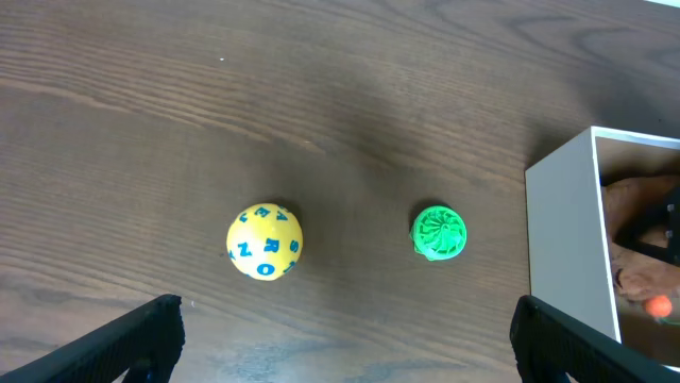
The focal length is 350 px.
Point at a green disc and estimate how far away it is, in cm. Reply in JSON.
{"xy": [438, 232], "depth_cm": 32.6}
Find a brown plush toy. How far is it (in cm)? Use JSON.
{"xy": [645, 277], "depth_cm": 29.8}
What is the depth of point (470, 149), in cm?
39.4
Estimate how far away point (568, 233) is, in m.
0.291
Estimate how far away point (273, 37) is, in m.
0.425
